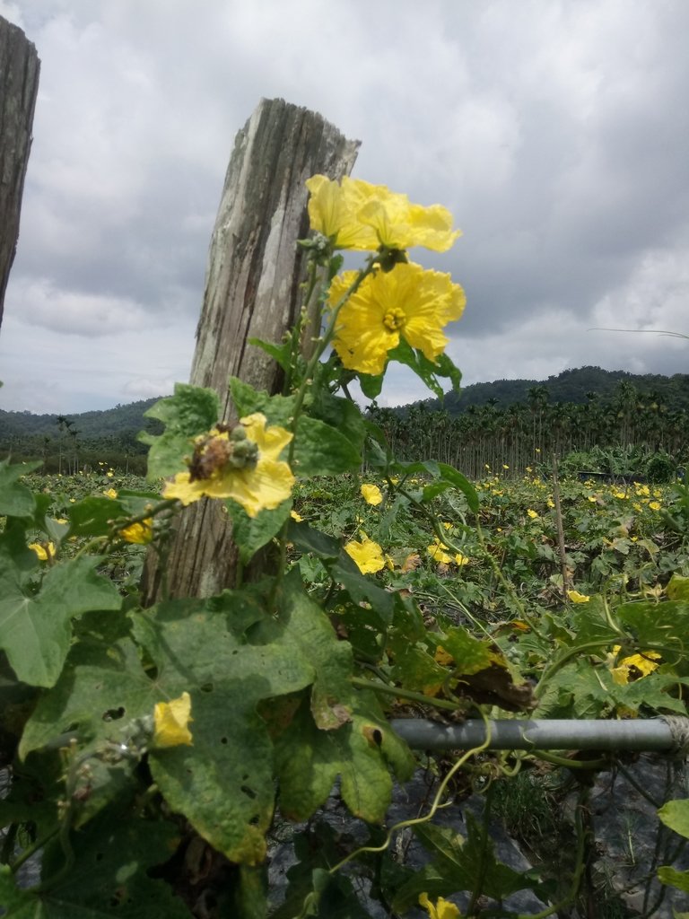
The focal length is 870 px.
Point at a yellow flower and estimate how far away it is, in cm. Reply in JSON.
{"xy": [376, 216], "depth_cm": 59.4}
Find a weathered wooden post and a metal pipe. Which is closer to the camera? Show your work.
Weathered wooden post: pixel (250, 301), depth: about 80.7 cm
Metal pipe: pixel (538, 734), depth: about 63.3 cm
Depths: 63.3 < 80.7
Closer to the camera: metal pipe
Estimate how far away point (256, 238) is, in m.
0.810
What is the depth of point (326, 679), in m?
0.616
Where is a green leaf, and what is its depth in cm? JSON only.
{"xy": [222, 720], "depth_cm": 54.7}
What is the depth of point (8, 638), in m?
0.540
